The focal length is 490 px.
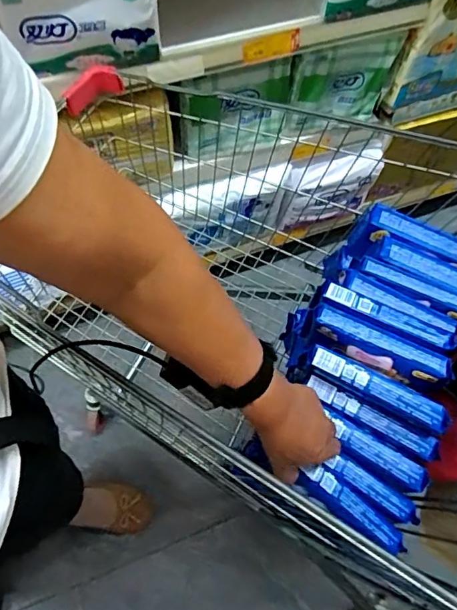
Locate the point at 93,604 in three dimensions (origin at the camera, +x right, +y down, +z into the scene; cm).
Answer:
(-28.4, 61.7, 110.9)

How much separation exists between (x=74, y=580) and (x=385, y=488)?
31.71 inches

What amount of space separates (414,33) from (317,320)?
0.651 meters

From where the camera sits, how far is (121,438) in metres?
1.243

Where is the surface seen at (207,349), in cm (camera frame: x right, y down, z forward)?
(-1.7, 3.2, 40.0)

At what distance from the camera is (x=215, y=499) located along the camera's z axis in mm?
1196

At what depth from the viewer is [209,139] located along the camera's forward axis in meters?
1.009

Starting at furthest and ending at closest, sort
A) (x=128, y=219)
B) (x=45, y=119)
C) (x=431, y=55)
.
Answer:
(x=431, y=55), (x=128, y=219), (x=45, y=119)

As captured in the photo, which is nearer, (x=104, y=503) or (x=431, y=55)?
(x=431, y=55)

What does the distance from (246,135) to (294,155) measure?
0.140m

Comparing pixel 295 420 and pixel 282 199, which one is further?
pixel 282 199

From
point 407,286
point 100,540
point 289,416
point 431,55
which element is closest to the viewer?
point 289,416

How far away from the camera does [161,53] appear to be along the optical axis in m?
0.753

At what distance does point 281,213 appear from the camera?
1242 mm

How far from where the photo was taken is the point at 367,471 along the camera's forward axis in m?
0.620

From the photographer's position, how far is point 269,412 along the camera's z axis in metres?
0.473

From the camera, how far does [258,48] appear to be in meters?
0.803

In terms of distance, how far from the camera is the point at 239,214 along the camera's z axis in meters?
1.123

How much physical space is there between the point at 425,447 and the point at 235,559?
70.1 centimetres

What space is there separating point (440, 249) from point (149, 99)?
51.3cm

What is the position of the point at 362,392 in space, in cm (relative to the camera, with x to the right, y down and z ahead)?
(16.3, 10.1, 61.8)

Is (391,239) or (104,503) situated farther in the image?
(104,503)

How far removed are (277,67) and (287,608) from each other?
1.116 m
